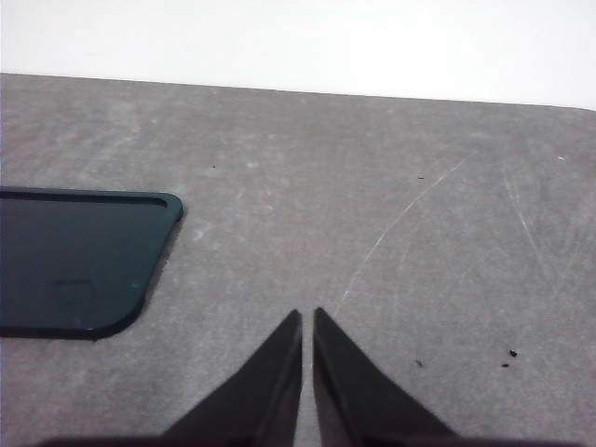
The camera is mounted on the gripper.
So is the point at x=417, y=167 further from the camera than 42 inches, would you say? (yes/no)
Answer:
no
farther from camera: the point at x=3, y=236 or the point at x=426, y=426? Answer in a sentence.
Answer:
Looking at the point at x=3, y=236 and the point at x=426, y=426, the one further back is the point at x=3, y=236.
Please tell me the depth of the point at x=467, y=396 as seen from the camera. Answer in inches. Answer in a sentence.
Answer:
The distance from the camera to the point at x=467, y=396 is 9.3 inches.
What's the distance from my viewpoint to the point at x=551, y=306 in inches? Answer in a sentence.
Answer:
Seen from the camera, the point at x=551, y=306 lies at a depth of 11.8 inches.
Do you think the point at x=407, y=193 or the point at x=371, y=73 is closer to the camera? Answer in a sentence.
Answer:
Looking at the point at x=407, y=193 and the point at x=371, y=73, what sits nearer the lens is the point at x=407, y=193.
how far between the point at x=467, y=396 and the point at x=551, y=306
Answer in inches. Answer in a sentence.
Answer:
The point at x=551, y=306 lies at a distance from the point at x=467, y=396 of about 4.5 inches.
